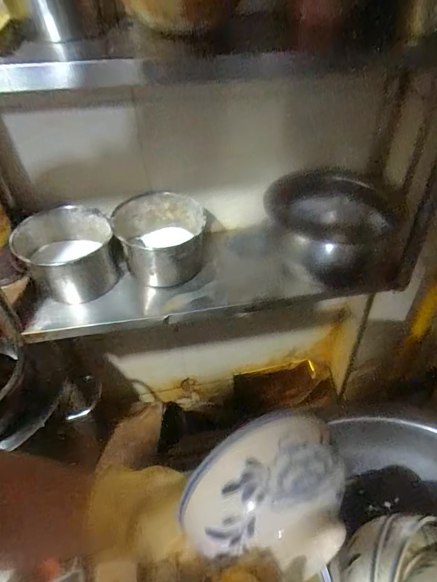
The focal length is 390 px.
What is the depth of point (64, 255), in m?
0.700
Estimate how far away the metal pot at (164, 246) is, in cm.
79.8
